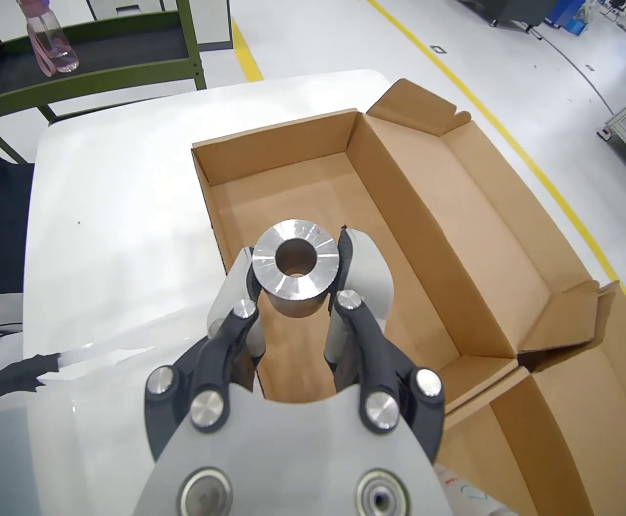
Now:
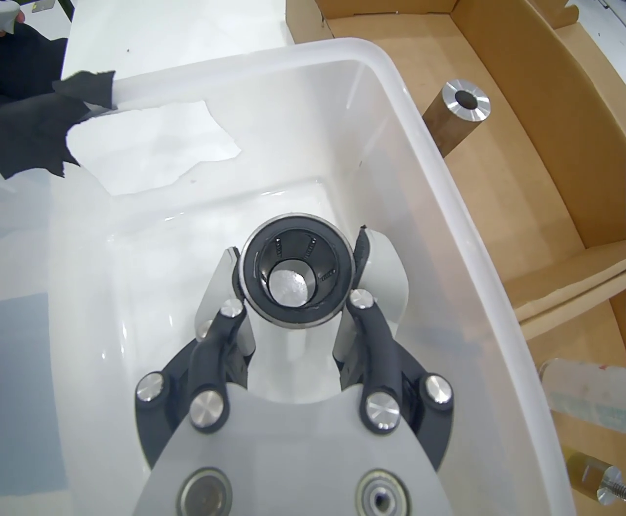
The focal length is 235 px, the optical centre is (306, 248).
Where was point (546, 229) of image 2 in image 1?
[419, 343]
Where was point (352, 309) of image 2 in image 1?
on the gripper
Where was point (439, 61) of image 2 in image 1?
[332, 203]
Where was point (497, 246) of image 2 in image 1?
hidden
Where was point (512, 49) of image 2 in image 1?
[385, 191]
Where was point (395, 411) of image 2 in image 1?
on the gripper
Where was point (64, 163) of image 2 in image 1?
[34, 387]
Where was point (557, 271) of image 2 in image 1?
hidden
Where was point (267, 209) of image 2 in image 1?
hidden
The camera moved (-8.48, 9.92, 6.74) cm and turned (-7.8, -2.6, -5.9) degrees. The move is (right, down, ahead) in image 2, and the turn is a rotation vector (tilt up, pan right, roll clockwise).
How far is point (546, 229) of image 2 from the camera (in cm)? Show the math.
Same point in image 1: (419, 343)
Lens distortion: too large to triangulate
Depth ≈ 19.1 cm
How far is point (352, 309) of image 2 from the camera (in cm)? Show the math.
Same point in image 1: it moves with the camera, so can't triangulate
Depth ≈ 8.6 cm
